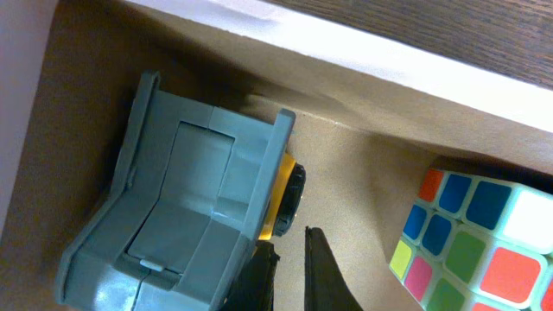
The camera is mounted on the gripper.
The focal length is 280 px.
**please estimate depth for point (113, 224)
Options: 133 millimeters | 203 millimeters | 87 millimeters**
87 millimeters

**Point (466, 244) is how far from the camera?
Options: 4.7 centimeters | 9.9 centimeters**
9.9 centimeters

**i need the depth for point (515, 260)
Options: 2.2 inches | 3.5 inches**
3.5 inches

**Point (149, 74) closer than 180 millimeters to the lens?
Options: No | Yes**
Yes

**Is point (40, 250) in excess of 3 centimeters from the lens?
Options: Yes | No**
Yes

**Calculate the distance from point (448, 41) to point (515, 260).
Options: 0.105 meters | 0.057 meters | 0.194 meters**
0.105 meters

